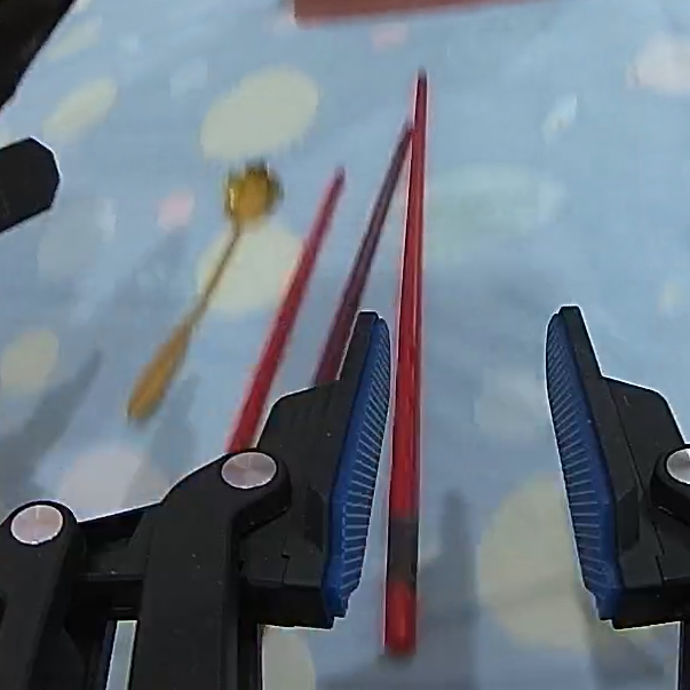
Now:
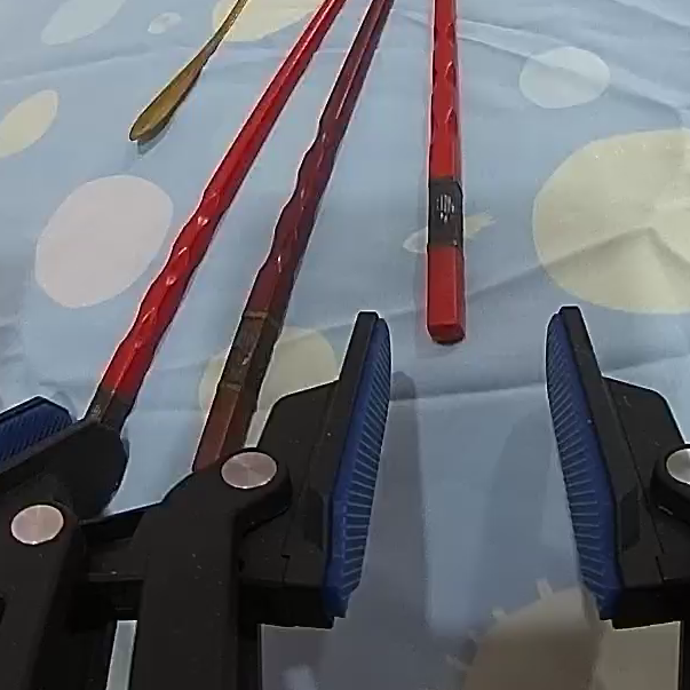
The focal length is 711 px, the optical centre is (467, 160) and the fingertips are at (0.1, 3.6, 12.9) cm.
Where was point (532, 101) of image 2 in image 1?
[483, 429]
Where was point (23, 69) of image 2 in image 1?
[21, 294]
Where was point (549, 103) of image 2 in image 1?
[498, 433]
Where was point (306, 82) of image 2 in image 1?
[283, 376]
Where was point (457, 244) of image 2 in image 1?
[413, 575]
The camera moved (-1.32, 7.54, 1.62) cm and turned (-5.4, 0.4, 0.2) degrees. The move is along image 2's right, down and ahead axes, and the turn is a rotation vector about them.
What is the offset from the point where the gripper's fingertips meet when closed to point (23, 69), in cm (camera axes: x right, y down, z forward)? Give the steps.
Match in image 1: (21, 294)
Lens distortion: too large to triangulate
Depth ≈ 26.5 cm
Right of the camera ≈ -19.4 cm
Down from the camera ≈ -4.0 cm
From the fingertips = (right, down, depth) - fingertips = (-19.4, -4.0, 26.5) - (0.1, 3.6, 12.9) = (-19.5, -7.6, 13.6) cm
Between the fingers? no
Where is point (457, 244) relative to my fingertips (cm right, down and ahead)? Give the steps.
Match in image 1: (413, 575)
Lens distortion: too large to triangulate
Depth ≈ 15.7 cm
Right of the camera = (x - centre x) × depth / focal length = (457 - 467) × 15.7 / 711 = -0.2 cm
Down from the camera = (y - centre y) × depth / focal length = (244 - 160) × 15.7 / 711 = 1.9 cm
From the fingertips = (right, down, depth) - fingertips = (-0.2, 1.9, 15.7) - (0.1, 3.6, 12.9) = (-0.3, -1.7, 2.8) cm
Between the fingers? no
